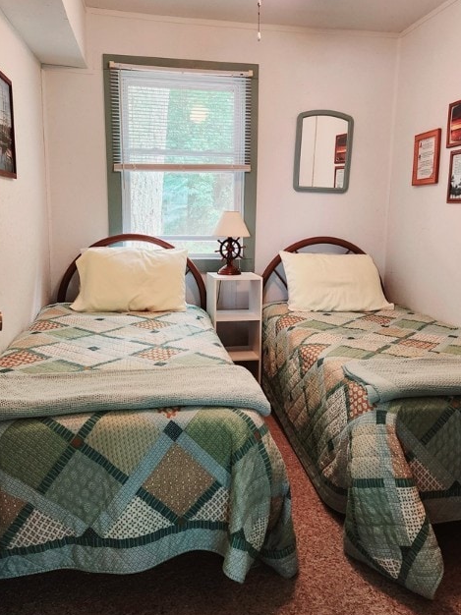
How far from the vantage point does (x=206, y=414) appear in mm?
1421

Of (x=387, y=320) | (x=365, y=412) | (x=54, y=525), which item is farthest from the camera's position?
(x=387, y=320)

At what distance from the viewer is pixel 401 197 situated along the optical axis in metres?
3.19

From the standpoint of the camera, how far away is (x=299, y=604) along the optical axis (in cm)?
150

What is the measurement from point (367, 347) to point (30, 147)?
216cm

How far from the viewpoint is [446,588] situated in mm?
1564

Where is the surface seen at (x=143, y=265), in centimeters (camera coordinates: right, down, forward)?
(-54, -26, 277)

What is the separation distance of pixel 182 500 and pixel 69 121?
251 centimetres

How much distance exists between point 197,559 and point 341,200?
2.54m

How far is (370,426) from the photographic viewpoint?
1.63 m

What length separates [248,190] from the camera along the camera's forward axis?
3148 millimetres

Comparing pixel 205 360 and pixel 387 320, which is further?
pixel 387 320

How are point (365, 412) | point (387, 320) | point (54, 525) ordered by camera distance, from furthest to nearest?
1. point (387, 320)
2. point (365, 412)
3. point (54, 525)

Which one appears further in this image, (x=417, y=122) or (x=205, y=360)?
(x=417, y=122)

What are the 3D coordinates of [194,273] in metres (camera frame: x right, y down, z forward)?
(-0.25, -0.24, 3.12)

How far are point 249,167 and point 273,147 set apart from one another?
243mm

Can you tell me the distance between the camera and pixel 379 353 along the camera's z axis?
2.12m

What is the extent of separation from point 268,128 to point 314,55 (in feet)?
1.94

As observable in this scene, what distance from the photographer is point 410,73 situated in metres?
3.01

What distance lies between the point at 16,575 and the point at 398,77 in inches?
140

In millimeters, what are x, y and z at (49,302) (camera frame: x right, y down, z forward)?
(-1214, -40, 3029)

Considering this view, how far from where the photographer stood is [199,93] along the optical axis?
9.84 ft

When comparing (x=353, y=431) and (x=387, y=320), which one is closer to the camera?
(x=353, y=431)
